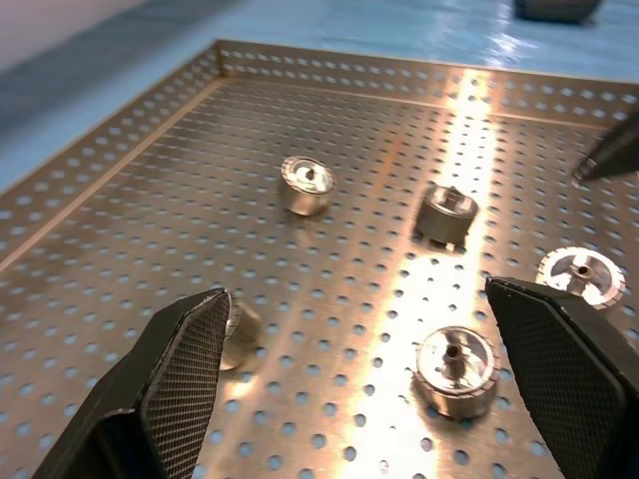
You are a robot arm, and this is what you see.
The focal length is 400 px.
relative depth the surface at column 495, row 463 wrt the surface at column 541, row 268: -6.0cm.
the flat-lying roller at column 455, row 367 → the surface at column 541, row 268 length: 9.5cm.
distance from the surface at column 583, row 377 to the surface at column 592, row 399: 0.4cm.
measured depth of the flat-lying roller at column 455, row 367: 19.2cm.
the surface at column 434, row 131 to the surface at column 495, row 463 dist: 27.1cm.
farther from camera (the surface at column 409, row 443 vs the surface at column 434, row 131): The surface at column 434, row 131.
